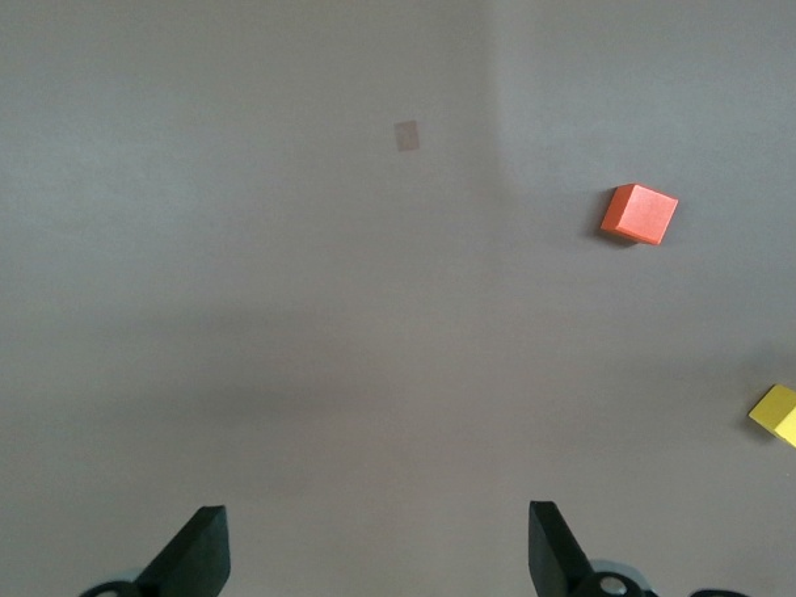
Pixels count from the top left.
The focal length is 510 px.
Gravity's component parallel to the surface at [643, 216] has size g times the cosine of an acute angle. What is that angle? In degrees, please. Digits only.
89
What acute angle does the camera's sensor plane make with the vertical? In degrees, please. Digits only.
81
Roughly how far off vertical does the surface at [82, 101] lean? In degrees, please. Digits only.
90
